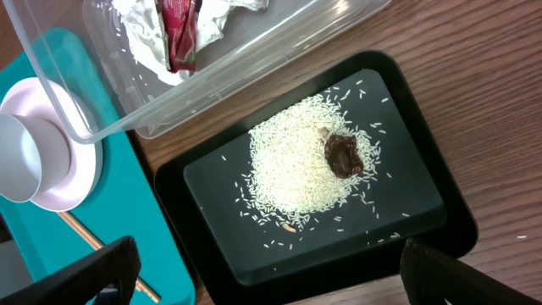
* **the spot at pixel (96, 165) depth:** 36.3 centimetres
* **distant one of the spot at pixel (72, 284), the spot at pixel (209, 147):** the spot at pixel (209, 147)
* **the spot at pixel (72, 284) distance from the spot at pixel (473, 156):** 28.9 centimetres
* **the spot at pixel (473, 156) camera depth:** 24.0 centimetres
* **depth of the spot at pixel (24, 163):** 40.9 centimetres
